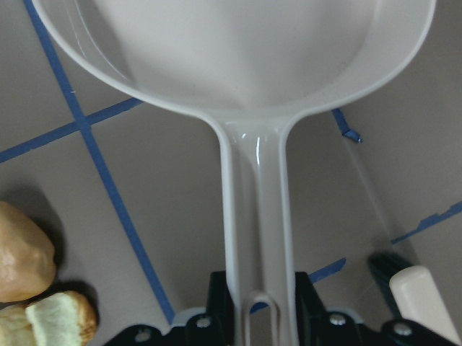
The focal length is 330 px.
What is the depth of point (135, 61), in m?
0.20
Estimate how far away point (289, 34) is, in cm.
21.4
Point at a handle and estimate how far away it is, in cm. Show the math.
Location: (260, 273)
Opposite edges: (225, 235), (291, 232)
Apparent size = sqrt((291 - 225)^2 + (235 - 232)^2) = 66 px
True size: about 2.9 cm
Distance from the camera = focal length * true size / apparent size = 330 * 2.9 / 66 = 14.5 cm
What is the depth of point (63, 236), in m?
0.33
